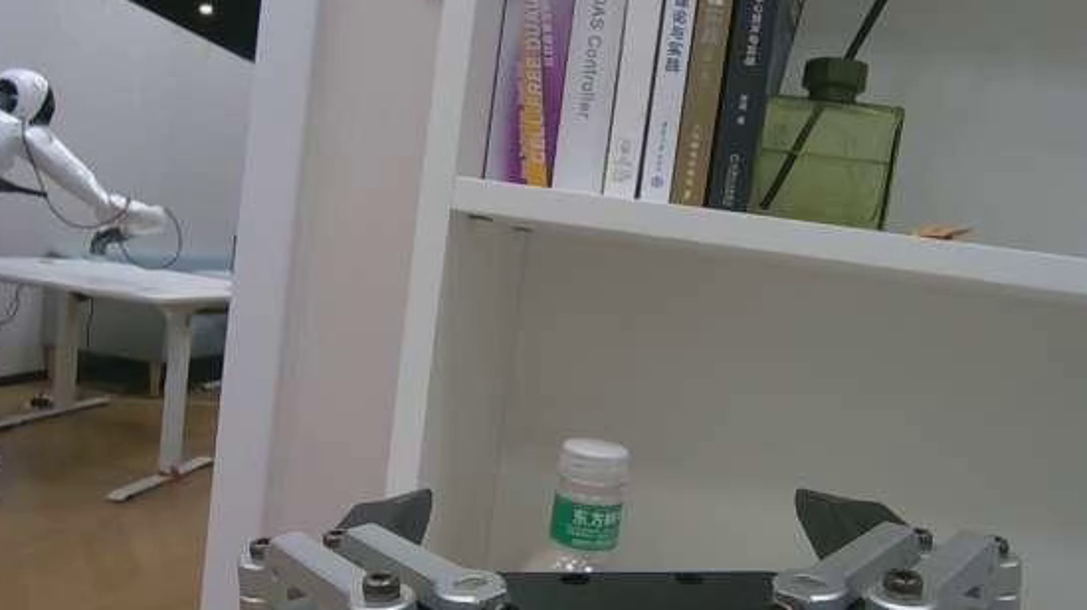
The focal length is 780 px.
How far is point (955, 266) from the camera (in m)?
0.39
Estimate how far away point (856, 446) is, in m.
0.64
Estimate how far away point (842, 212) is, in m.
0.50
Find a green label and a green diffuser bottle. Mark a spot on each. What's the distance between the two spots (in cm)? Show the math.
Green label: at (587, 527), depth ≈ 44.0 cm
Green diffuser bottle: at (830, 145), depth ≈ 49.9 cm
Offset in the image plane ≈ 27.8 cm
Depth offset = 49.9 - 44.0 = 5.9 cm
Straight-line distance = √(offset in the image plane² + depth offset²) = √(27.8² + 5.9²) = 28.4 cm
